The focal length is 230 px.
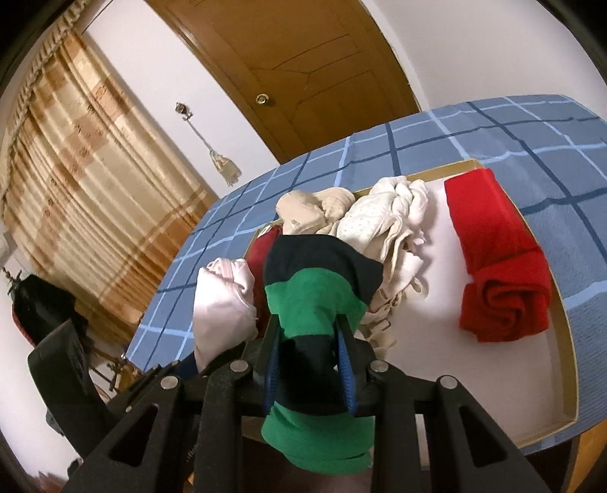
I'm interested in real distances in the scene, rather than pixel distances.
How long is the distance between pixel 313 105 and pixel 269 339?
126.9cm

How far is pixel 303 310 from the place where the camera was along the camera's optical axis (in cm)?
10.8

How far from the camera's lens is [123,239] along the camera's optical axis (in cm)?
127.9

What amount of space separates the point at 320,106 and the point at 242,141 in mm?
461

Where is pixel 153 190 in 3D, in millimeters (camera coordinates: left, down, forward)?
(898, -414, 1117)

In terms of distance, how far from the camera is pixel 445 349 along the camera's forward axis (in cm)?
13.2

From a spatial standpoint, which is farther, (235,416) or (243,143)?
(243,143)

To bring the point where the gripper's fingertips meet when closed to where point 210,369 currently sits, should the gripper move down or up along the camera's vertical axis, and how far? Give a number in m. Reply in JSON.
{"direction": "down", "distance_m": 0.041}

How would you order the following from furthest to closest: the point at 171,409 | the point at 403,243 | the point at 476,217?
the point at 403,243, the point at 476,217, the point at 171,409

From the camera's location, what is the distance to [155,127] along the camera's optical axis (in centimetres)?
94.4

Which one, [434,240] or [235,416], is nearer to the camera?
[235,416]

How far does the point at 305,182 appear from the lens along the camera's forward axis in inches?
16.88

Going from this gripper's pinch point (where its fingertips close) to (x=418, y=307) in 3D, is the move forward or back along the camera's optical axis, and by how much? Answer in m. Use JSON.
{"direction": "forward", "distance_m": 0.034}

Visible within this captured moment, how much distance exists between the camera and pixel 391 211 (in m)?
0.17

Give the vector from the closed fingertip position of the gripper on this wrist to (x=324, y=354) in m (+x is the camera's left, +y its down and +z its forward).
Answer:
(-0.007, 0.004, -0.034)

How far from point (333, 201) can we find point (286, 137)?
110.8 centimetres

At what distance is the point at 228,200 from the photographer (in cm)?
65.5

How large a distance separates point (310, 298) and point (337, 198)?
149 millimetres

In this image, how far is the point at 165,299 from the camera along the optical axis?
18.13 inches

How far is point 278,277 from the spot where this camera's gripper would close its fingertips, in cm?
3.2

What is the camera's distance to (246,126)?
3.523ft

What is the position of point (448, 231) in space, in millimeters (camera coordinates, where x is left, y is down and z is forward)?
(-132, -27, 188)

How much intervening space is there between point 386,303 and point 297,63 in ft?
4.10

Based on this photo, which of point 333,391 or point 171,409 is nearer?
point 171,409

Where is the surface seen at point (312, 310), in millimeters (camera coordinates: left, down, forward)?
(-3, 23, 107)

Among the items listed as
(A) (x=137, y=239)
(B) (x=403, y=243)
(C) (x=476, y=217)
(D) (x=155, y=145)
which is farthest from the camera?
(A) (x=137, y=239)

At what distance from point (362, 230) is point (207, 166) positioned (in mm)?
1304
